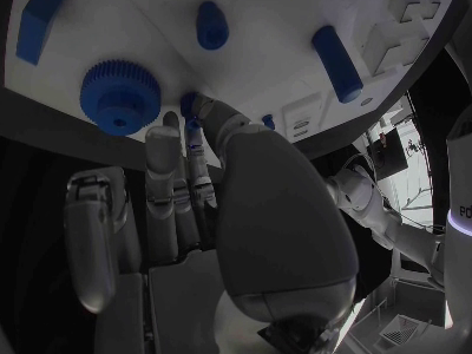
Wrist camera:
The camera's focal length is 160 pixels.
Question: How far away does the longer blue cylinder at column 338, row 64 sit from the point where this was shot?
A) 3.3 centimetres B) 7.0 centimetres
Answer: B) 7.0 centimetres

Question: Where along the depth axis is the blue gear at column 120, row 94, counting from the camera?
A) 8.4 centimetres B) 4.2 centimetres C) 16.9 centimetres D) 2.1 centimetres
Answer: A) 8.4 centimetres

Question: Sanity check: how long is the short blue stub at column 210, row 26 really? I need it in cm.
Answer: 1.8 centimetres

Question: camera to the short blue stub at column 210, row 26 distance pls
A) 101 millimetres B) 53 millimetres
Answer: B) 53 millimetres

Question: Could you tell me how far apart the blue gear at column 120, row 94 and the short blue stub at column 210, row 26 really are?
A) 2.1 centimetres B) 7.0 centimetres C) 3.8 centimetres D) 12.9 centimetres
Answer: B) 7.0 centimetres

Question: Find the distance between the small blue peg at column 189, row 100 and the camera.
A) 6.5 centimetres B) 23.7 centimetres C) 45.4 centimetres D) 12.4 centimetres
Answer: D) 12.4 centimetres

